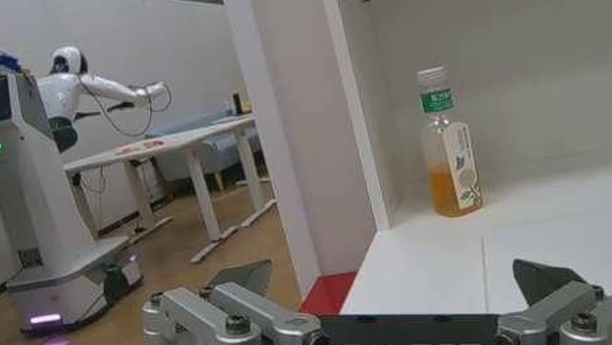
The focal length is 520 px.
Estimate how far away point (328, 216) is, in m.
0.96
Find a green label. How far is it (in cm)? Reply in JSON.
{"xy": [436, 100], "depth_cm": 67.8}
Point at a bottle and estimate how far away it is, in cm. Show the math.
Pixel: (448, 149)
Edges: (432, 69), (460, 215)
Size in pixels = √((460 − 432)² + (215 − 69)²) = 149 px
Actual size ≈ 19.6 cm
Depth = focal length × actual size / size in pixels = 520 × 19.6 / 149 = 68.4 cm
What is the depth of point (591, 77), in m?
0.83
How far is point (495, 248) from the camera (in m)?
0.55
